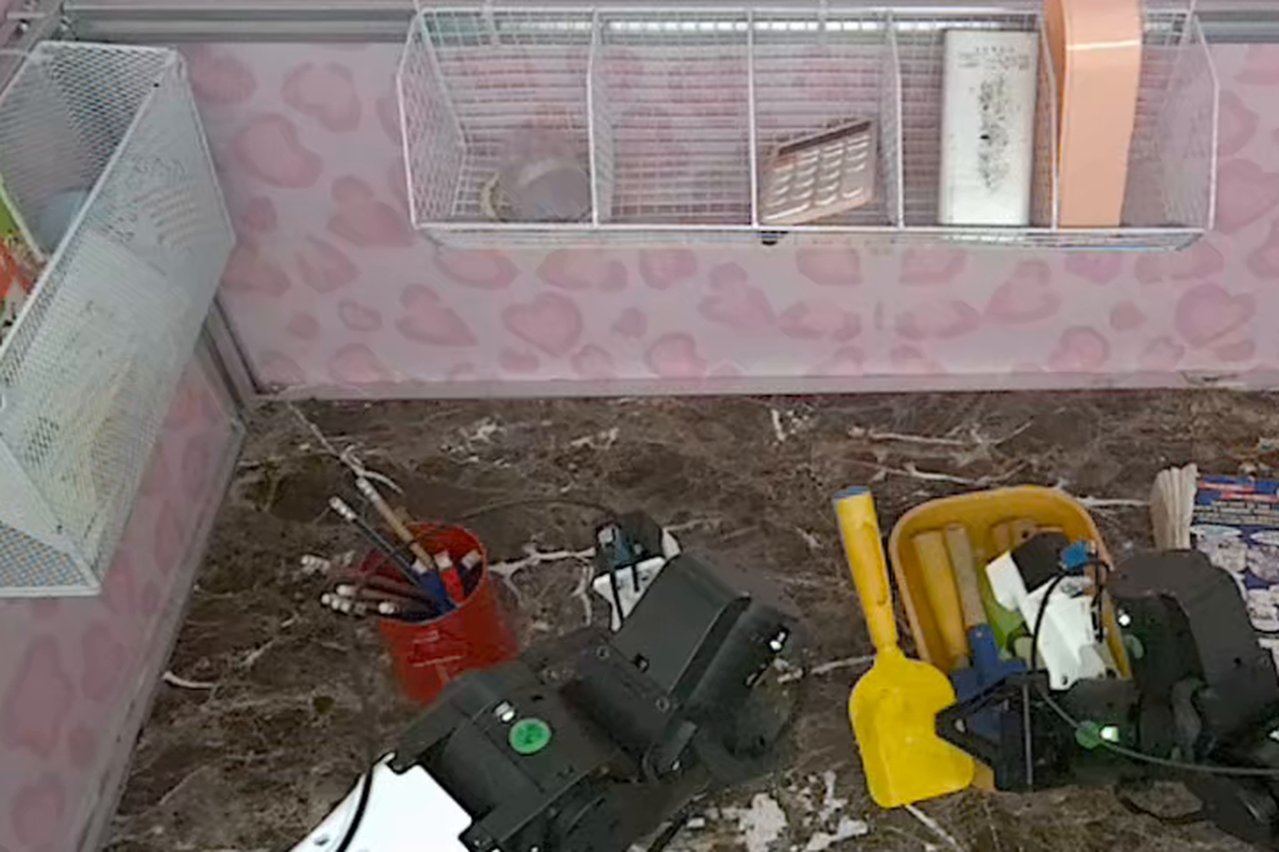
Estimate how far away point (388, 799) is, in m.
0.488
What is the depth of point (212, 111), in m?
1.058
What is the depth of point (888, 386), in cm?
124.4
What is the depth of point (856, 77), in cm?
103.8
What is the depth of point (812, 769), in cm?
98.5
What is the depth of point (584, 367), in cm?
126.6
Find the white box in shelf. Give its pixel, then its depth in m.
(986, 104), 0.944 m
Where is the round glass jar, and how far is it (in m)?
(548, 184), 0.945 m
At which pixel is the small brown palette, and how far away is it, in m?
(810, 173), 0.972 m
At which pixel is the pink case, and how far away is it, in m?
(1093, 15), 0.828 m
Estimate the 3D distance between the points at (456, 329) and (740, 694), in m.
0.755
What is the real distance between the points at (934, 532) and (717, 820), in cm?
27.8
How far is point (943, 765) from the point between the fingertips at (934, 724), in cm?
2.7
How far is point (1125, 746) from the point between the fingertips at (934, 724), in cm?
14.5
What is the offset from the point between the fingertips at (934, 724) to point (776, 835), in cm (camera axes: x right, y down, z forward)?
-10.3, 9.6, 10.4
